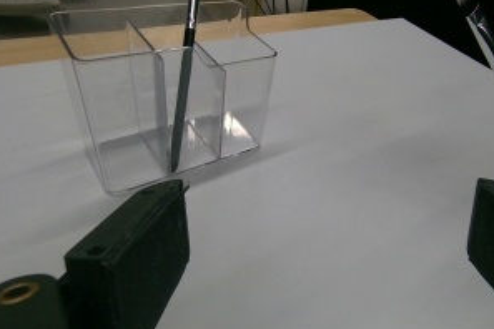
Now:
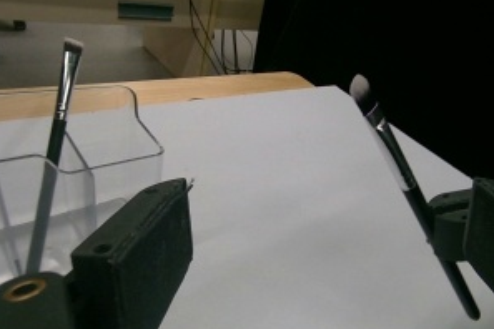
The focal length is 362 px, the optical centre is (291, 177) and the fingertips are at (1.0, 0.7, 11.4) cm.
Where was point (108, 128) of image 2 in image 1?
[218, 39]
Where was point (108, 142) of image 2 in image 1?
[222, 49]
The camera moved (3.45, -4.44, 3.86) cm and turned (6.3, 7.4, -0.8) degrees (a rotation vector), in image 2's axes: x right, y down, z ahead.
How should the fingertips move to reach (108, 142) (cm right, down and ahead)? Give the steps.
Same point in image 1: (222, 49)
Lens distortion: small
With the camera's turn undone = (222, 49) rotated by (-6.3, -7.4, 0.8) degrees = (177, 88)
Disparity in x = 177 - 108 = 69 px
Pixels from centre = 177 - 291 = -114 px
Depth = (focal length × move right - pixels from centre × move ahead) / disparity = (362 × 3.45 - (-114) × 3.86) / 69 = (1248.9 - (-440.04)) / 69 = 1688.94 / 69 = 24.5 cm
Right of the camera = (x - centre x) × depth / focal length = (108 - 291) × 24.5 / 362 = -12.4 cm
Down from the camera = (y - centre y) × depth / focal length = (142 - 177) × 24.5 / 362 = -2.4 cm
From the fingertips = (right, down, depth) - fingertips = (-12.4, -2.4, 24.5) - (1.0, 0.7, 11.4) = (-13.4, -3.1, 13.1) cm
Between the fingers? no
